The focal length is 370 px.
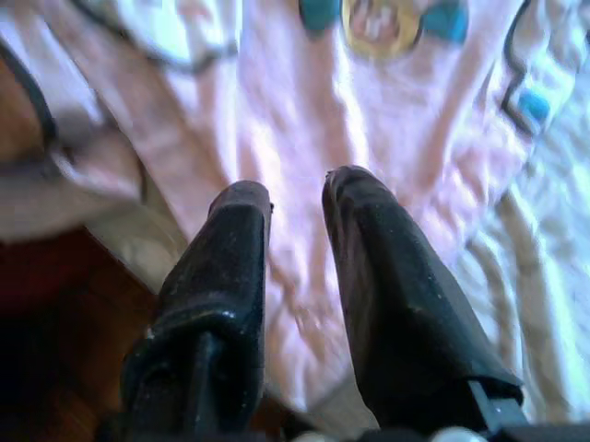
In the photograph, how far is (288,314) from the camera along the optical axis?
27.1 centimetres

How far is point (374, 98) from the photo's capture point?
1.002 ft

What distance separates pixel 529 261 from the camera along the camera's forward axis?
28.5 cm

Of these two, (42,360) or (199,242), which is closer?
(199,242)

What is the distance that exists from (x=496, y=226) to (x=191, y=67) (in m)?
0.27

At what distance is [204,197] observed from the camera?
0.953 ft

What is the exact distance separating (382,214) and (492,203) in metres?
0.26

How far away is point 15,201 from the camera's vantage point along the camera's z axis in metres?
0.33

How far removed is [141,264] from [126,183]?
7.6 cm

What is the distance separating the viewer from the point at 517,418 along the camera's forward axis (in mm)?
63

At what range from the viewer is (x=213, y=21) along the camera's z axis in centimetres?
29.8

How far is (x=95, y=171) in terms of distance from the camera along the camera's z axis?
0.30m

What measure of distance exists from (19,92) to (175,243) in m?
0.15

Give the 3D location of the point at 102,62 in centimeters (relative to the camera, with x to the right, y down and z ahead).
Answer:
(-14.0, -11.5, 27.1)

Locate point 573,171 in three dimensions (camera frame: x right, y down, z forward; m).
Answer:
(0.242, -0.039, 0.312)

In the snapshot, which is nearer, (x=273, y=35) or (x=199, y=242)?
(x=199, y=242)

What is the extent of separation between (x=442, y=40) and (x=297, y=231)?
8.03 inches

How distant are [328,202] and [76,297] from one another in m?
0.92

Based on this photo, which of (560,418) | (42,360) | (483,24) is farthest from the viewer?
(42,360)

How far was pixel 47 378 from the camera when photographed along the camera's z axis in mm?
819

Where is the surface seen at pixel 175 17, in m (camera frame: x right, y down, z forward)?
(-0.090, -0.155, 0.283)

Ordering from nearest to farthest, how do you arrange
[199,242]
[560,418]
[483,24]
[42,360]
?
[199,242] < [560,418] < [483,24] < [42,360]

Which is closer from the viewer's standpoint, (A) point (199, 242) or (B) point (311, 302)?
(A) point (199, 242)
